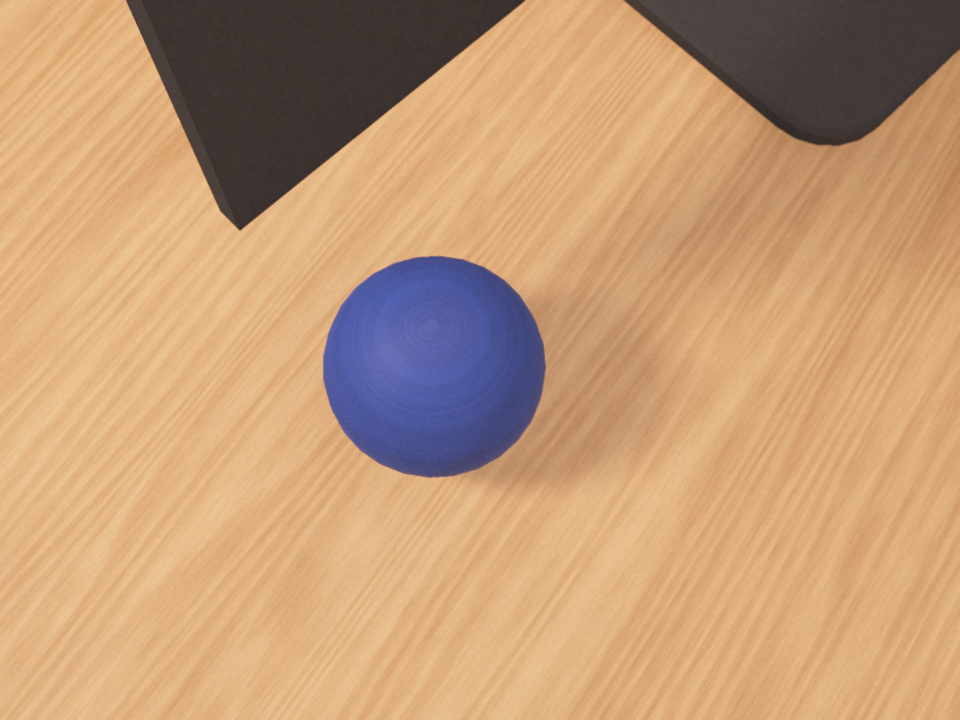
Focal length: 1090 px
The ball seen at (434,366) — depth, in centimetres? A rough figure will do. Return JSON. -> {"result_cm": 30}
Need the closer of the spot at pixel (462,369) and the spot at pixel (107,75) to the camera. Return JSON. -> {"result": "spot at pixel (462,369)"}
Has the spot at pixel (790,123) got more than 25 cm of space between it and the camera? Return JSON. -> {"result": true}
Can you tell how far the spot at pixel (637,284) is from the camera, in centimetres? A rough figure will do. Return JSON. -> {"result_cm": 38}
Based on this photo, what's the distance between the ball seen at (434,366) and the spot at pixel (351,393), in centimetres? A rough figure will do. Return JSON. -> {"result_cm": 3}
